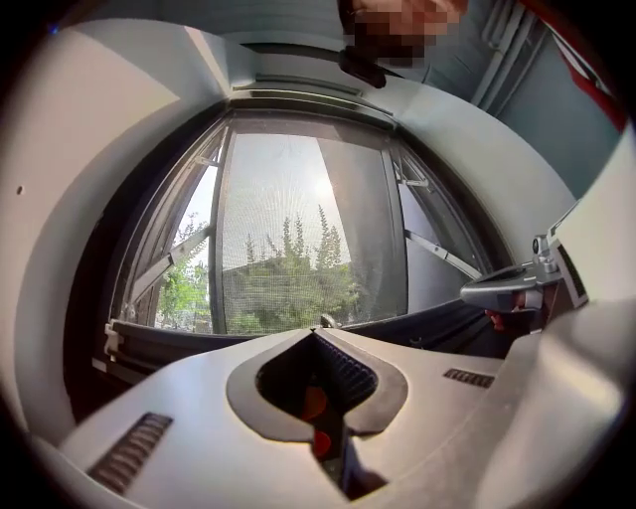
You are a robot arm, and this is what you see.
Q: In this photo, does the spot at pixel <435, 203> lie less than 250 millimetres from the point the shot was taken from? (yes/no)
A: No
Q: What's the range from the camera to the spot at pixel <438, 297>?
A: 445 millimetres
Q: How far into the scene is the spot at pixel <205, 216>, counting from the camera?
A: 368 millimetres
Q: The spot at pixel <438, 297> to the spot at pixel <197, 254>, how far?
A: 779 millimetres
